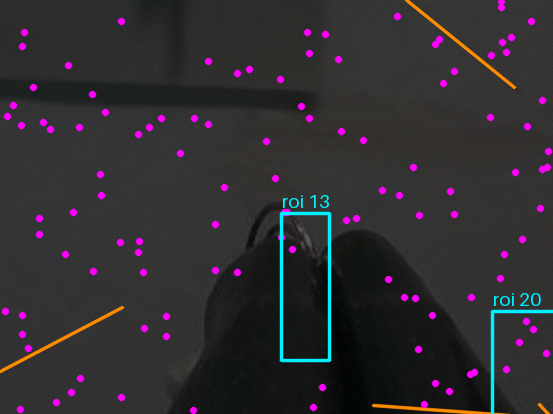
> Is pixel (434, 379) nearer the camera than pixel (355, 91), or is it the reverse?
pixel (434, 379)
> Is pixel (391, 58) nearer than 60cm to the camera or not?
Yes
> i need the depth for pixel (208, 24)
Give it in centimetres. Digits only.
40.5
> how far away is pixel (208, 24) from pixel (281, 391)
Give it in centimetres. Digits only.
35.8
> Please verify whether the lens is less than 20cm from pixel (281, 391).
Yes
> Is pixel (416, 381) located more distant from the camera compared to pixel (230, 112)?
No
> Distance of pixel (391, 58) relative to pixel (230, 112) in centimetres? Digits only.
8.7
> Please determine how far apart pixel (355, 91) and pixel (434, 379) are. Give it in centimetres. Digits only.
35.7
